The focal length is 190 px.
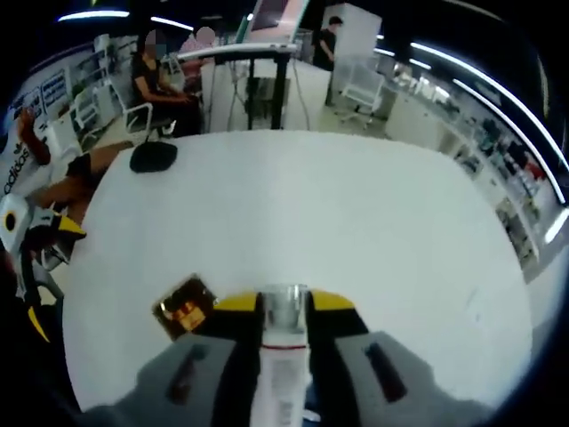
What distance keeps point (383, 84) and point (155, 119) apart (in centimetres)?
303.5

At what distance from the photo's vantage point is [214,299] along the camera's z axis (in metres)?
0.15

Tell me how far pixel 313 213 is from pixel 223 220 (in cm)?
11.2

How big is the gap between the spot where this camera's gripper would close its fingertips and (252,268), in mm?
67

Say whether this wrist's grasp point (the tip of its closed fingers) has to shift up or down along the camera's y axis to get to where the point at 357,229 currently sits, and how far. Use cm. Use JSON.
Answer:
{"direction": "up", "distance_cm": 3.0}

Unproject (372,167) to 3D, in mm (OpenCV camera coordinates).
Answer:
(181, -87, 341)

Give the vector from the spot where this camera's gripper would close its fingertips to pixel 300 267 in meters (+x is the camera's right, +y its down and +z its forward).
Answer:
(0.007, 0.004, 0.060)

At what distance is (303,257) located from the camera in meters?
0.20

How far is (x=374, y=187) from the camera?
30.0 cm

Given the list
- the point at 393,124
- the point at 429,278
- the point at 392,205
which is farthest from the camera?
the point at 393,124

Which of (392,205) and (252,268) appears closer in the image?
(252,268)

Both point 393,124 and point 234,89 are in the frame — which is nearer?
point 234,89

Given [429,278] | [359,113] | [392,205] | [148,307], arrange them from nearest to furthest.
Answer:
[148,307], [429,278], [392,205], [359,113]

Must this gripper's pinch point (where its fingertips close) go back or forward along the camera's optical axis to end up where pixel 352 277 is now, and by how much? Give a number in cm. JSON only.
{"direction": "forward", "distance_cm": 5.8}

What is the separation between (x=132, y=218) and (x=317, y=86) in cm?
186.1

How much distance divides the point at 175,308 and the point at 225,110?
173.0cm

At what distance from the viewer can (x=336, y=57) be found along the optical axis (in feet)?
9.61

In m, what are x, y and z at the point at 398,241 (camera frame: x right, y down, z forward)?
(0.164, 0.044, 0.228)

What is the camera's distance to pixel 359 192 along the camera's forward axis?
28.1 cm

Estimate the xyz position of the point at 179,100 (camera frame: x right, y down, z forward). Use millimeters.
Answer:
(-792, -830, 1071)

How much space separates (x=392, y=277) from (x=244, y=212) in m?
0.20

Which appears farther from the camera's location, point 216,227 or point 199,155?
point 199,155

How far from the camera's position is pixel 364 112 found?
8.687 ft

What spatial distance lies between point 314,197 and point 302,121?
175.7 cm

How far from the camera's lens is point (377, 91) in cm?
192.5

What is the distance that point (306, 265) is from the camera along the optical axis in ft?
0.62

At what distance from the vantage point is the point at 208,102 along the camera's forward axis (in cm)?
138.4
